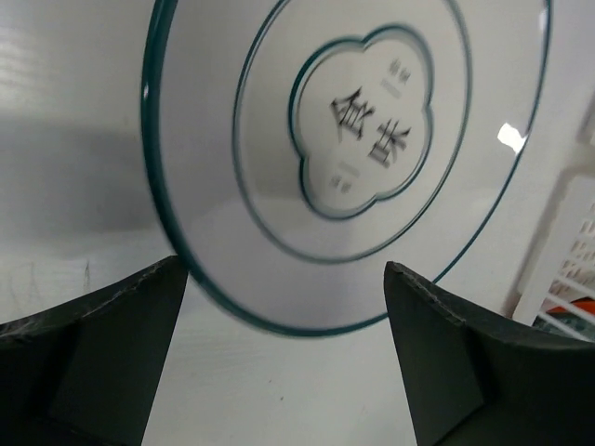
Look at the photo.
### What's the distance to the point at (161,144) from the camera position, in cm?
14.5 cm

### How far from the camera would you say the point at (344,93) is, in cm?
17.7 cm

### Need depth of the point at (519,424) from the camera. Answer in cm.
6.2 cm

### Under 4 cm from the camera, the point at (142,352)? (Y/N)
N

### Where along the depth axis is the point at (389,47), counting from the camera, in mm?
179 mm

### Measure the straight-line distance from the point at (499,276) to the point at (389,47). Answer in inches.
9.9 in

